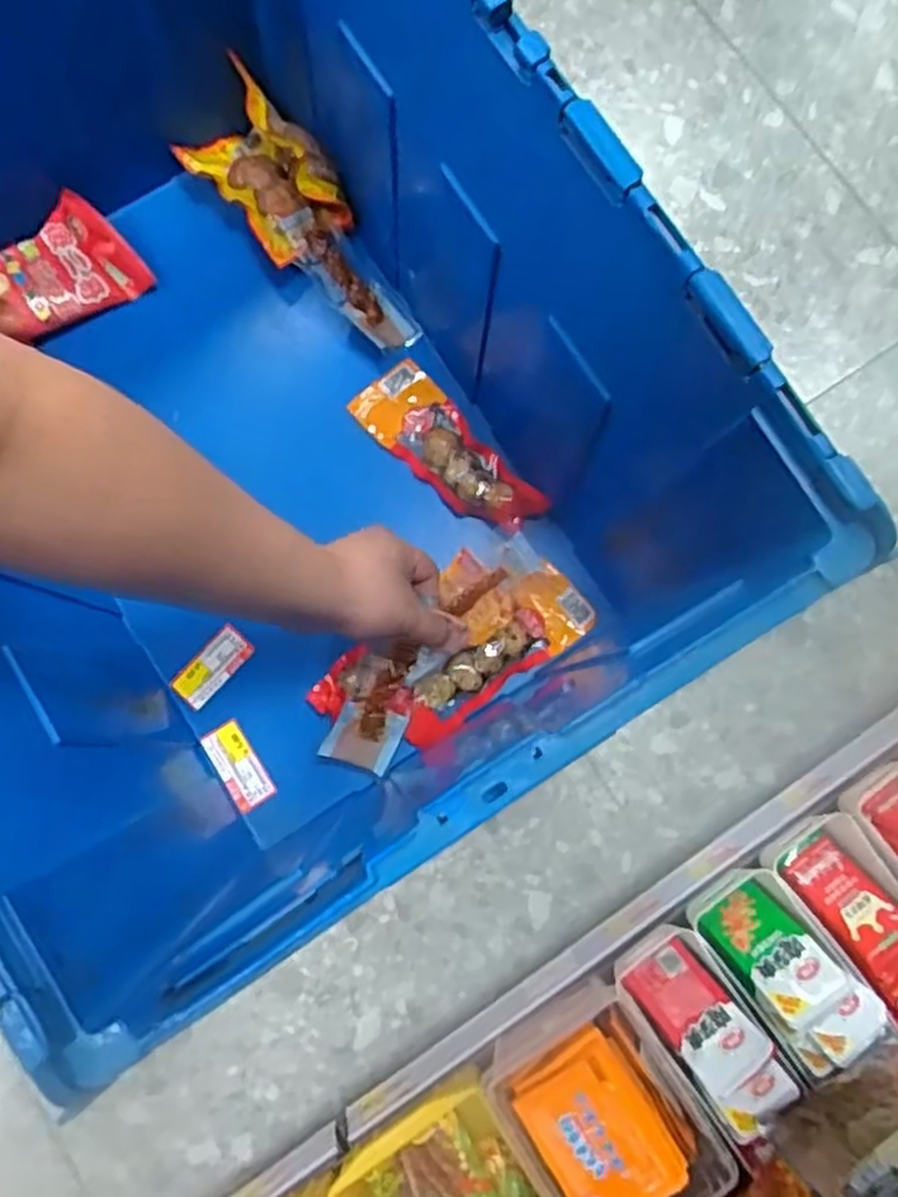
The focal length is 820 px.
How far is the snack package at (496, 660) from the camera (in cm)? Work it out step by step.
Edge pixels: (406, 740), (589, 603)
Actual size ≈ 17.3 cm
Size in the image = √((589 − 406)² + (740 − 603)²) = 229 px
Depth = focal length × actual size / size in the image = 820 × 17.3 / 229 = 61.9 cm
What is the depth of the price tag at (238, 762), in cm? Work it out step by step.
Edge pixels: (215, 729), (261, 805)
Actual size ≈ 6.6 cm
Size in the image = √((261 − 215)² + (805 − 729)²) = 89 px
Depth = focal length × actual size / size in the image = 820 × 6.6 / 89 = 60.8 cm
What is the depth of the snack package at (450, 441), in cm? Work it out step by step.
Edge pixels: (374, 381), (520, 526)
Actual size ≈ 16.2 cm
Size in the image = √((520 − 374)² + (526 − 381)²) = 206 px
Depth = focal length × actual size / size in the image = 820 × 16.2 / 206 = 64.5 cm
